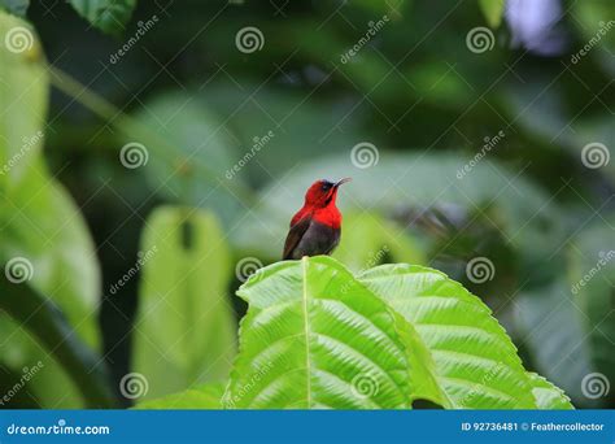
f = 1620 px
1. Does the bird near (x=315, y=222) measure wider than 0.72 in across?
yes
2. Report the point-to-point distance between the large green leaf near (x=325, y=343) and the bird near (x=315, y=222).
approx. 13.4 in
3. Determine whether the bird near (x=315, y=222) or the large green leaf near (x=325, y=343) is closer to the camera.
the large green leaf
